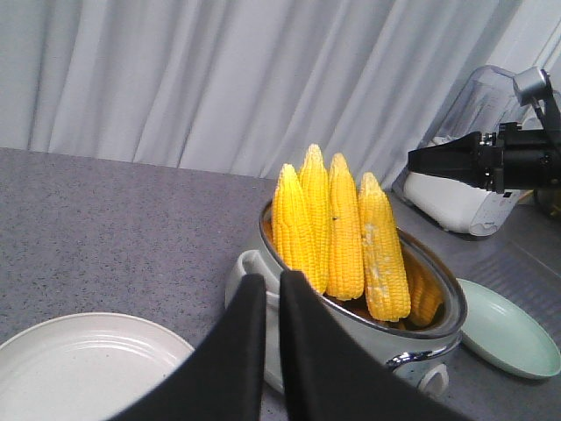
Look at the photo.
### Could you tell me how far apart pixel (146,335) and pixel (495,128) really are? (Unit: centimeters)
90.4

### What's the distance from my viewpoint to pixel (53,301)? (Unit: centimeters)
44.2

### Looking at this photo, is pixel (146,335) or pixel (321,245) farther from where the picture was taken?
pixel (321,245)

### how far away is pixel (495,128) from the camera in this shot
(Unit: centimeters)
99.9

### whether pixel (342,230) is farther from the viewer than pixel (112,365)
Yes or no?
Yes

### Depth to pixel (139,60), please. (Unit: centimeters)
68.3

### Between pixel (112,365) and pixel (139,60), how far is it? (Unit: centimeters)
46.7

